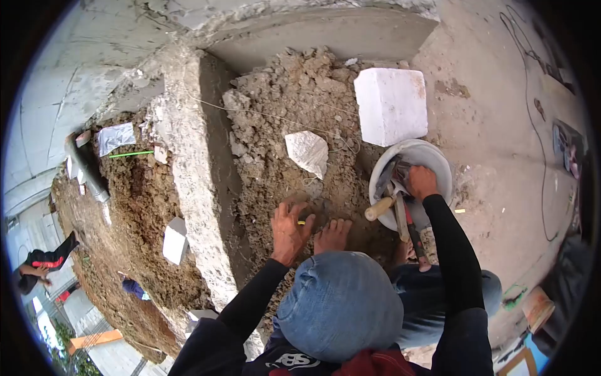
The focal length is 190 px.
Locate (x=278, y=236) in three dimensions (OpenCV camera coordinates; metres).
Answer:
(-0.054, 0.118, 0.459)

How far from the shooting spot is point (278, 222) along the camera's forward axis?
46.8cm

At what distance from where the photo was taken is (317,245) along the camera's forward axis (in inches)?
23.10

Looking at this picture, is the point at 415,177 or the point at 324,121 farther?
the point at 324,121

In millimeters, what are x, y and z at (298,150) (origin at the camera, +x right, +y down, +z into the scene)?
(-4, -93, 468)

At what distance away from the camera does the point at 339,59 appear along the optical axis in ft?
1.583

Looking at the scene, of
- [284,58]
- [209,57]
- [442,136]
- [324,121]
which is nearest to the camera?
[209,57]

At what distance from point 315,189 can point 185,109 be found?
0.407 metres

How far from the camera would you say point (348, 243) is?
0.608 meters

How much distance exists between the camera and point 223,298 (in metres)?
0.472

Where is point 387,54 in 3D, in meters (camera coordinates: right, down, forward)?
(0.251, -0.388, 0.415)

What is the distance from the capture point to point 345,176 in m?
0.561

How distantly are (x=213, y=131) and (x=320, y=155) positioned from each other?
27.2 centimetres

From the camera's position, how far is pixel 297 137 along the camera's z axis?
1.503ft

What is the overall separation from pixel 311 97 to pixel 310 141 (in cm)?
13.1

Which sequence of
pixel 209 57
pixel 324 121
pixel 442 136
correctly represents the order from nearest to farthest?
pixel 209 57 → pixel 324 121 → pixel 442 136

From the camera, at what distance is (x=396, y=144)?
445 mm

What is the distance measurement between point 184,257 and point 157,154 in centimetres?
44.9

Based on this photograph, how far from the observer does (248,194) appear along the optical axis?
1.648 feet

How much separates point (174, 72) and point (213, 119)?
0.167 m

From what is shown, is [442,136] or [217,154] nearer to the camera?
[217,154]

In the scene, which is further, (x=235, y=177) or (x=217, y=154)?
(x=235, y=177)

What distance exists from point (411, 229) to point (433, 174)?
16.9 centimetres
